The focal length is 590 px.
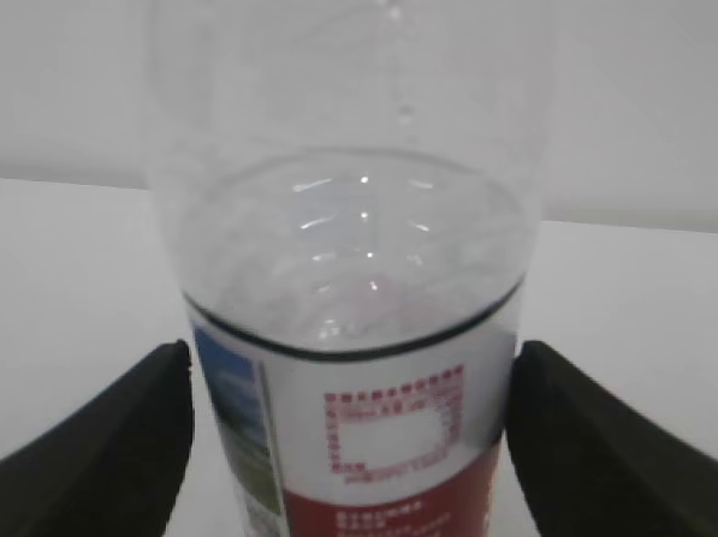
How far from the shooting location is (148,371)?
101 millimetres

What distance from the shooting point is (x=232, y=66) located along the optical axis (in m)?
0.325

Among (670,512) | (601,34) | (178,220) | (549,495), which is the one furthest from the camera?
(178,220)

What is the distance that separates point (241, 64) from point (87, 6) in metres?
0.090

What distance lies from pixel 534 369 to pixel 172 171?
327 millimetres

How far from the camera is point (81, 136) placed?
0.377 m

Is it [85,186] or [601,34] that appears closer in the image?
[601,34]

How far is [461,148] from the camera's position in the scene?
1.068ft

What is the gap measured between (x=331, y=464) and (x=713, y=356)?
0.705 feet

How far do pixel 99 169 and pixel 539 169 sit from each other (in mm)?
282

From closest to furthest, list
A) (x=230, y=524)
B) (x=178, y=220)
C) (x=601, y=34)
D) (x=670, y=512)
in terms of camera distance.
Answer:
(x=670, y=512)
(x=230, y=524)
(x=601, y=34)
(x=178, y=220)

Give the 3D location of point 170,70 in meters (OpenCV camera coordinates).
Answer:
(-0.109, -0.114, 0.335)

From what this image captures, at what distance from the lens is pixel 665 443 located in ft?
0.263

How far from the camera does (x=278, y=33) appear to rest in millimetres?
307

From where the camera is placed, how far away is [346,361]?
82 mm

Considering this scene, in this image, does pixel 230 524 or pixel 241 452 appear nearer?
pixel 241 452

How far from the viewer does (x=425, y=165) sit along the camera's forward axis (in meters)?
0.331

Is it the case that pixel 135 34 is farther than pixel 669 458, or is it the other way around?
pixel 135 34

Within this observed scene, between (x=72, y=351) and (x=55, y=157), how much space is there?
0.185m

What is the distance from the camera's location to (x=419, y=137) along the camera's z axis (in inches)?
12.84

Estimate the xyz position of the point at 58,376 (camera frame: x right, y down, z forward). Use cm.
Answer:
(-12.7, 4.6, 25.3)

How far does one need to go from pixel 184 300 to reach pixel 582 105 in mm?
221

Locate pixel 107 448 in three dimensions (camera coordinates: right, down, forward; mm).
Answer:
(-33, 24, 80)
